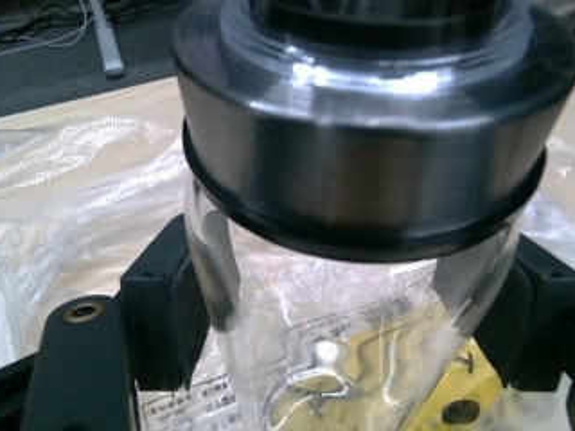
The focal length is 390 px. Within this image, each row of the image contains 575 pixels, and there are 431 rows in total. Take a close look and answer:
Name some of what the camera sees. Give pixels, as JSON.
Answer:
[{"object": "clear jar", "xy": [342, 331]}, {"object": "wide grey metal collar", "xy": [360, 151]}]

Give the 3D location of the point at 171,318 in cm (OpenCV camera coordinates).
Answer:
(-2.1, 1.9, 7.3)

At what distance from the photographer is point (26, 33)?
5.677 ft

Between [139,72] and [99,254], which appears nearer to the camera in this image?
[99,254]

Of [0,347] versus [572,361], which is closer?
[572,361]

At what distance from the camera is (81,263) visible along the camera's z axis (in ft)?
0.745

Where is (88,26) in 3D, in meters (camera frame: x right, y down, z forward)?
(-0.893, -0.855, 1.775)

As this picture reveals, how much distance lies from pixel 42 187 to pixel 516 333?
0.624 feet

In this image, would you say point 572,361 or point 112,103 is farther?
point 112,103

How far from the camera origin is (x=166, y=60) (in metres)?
1.612

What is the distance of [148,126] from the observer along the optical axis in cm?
20.3

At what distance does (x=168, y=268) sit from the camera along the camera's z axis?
0.245ft

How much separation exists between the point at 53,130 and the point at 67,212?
0.043 m

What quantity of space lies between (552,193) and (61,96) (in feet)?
5.393

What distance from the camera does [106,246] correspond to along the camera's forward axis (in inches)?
9.18

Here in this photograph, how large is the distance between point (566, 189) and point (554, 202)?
1.1 centimetres

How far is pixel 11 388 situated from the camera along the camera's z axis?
0.064 m

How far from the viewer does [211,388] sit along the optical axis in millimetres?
189
